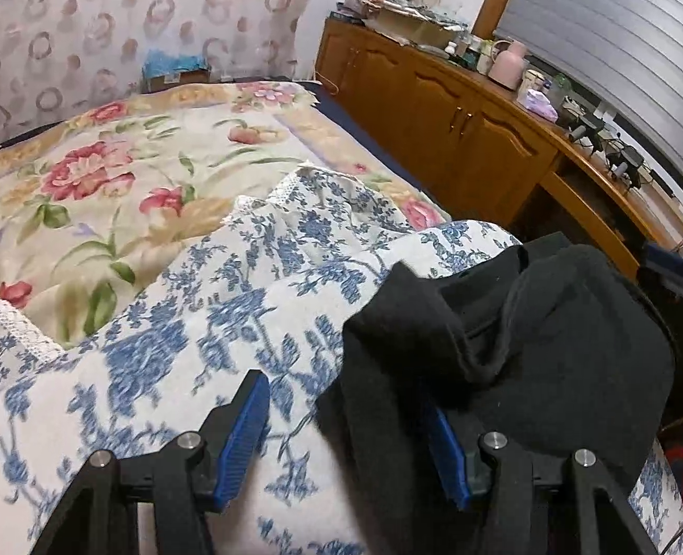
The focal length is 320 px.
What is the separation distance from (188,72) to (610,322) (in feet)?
5.583

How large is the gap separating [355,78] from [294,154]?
1.101 metres

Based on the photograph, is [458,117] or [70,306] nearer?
[70,306]

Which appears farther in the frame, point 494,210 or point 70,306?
point 494,210

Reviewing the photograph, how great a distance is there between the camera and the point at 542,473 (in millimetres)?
59

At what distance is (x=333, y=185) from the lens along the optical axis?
2.065ft

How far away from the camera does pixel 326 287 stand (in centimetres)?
17.1

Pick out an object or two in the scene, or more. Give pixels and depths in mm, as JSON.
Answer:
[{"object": "patterned cloth", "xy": [164, 366], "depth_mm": 123}, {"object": "garment", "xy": [530, 366], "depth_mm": 128}, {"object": "quilt", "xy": [85, 183], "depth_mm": 538}]

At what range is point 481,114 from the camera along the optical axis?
3.329ft

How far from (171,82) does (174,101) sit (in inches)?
21.14

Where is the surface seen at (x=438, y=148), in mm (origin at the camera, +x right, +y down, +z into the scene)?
(409, -553, 1242)

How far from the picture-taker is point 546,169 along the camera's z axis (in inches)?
34.69

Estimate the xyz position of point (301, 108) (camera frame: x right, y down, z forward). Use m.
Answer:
(-0.132, -0.560, 0.955)

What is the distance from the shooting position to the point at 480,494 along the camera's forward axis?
5.7 cm

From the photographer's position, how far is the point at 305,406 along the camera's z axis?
12.9 cm

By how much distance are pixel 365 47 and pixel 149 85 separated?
107.9cm

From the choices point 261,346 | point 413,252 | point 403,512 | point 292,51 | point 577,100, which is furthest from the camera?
point 292,51

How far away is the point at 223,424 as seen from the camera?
0.263 feet
